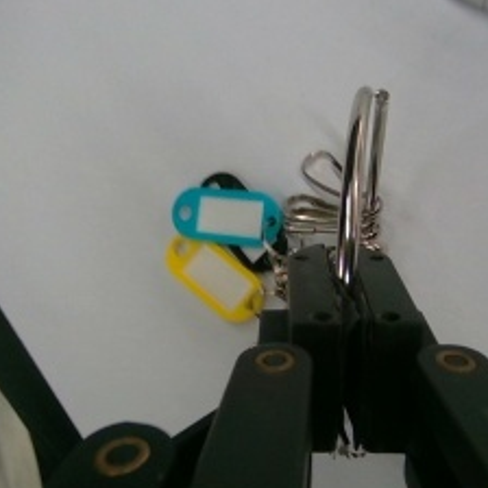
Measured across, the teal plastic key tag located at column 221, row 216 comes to 2 centimeters.
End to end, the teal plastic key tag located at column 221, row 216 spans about 5 centimeters.
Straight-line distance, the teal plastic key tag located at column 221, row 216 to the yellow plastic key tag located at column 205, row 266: 2 centimeters.
